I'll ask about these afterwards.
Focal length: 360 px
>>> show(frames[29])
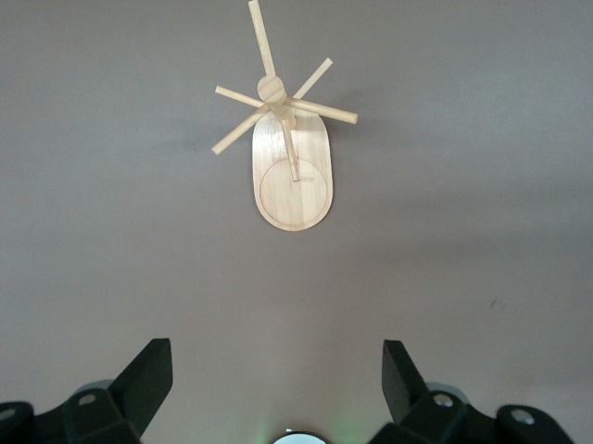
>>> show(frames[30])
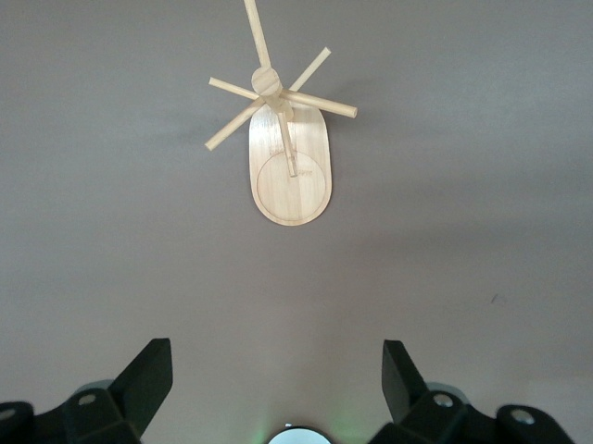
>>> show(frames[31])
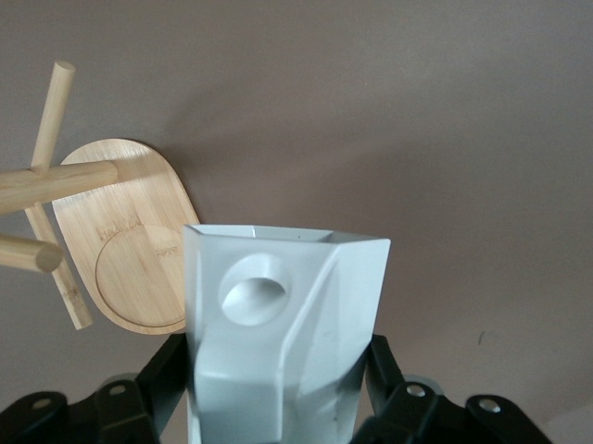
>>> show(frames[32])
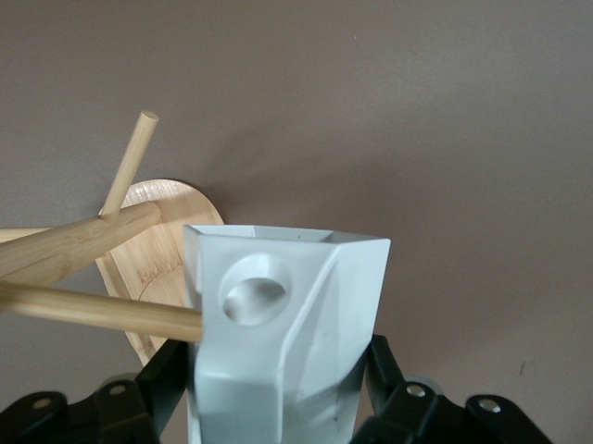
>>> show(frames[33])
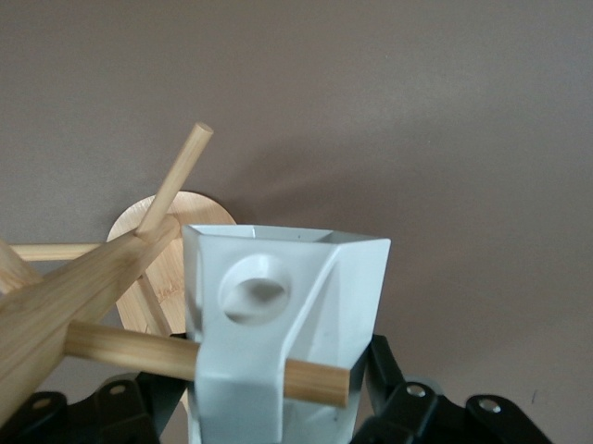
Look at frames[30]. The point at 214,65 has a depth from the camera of 0.588 meters.
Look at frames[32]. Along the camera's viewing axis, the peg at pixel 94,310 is 0.110 meters out.
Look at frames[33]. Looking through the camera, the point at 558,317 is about 0.453 meters away.
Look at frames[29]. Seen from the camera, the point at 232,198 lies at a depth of 0.644 meters.
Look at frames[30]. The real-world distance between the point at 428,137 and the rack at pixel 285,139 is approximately 0.285 meters.
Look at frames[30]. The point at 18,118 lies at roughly 0.612 meters from the camera.
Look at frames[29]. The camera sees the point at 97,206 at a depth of 0.654 meters.
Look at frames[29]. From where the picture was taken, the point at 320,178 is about 0.624 meters away.
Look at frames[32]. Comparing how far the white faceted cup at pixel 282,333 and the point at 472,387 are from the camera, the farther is the point at 472,387.
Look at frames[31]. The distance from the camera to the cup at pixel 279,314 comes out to 0.114 meters.
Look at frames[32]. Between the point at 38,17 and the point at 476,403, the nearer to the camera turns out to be the point at 476,403.
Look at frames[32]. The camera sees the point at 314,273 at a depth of 0.114 meters.
